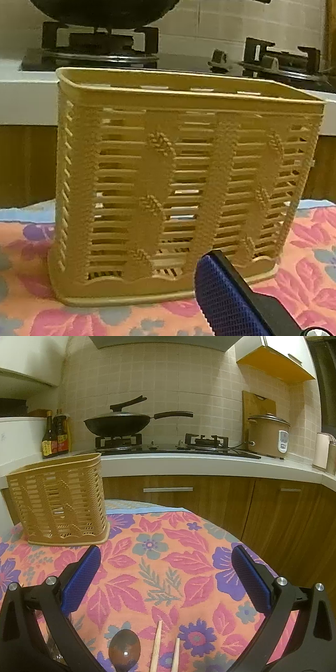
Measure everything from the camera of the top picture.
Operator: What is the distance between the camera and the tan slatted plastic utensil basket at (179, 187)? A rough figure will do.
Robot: About 0.24m from the camera.
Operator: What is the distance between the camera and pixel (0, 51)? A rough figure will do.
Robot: About 0.79m from the camera.
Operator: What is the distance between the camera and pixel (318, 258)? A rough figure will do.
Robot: About 0.35m from the camera.
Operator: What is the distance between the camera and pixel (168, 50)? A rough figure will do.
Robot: About 1.05m from the camera.
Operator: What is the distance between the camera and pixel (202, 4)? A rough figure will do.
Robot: About 1.03m from the camera.
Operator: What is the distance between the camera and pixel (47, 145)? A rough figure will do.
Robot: About 0.44m from the camera.
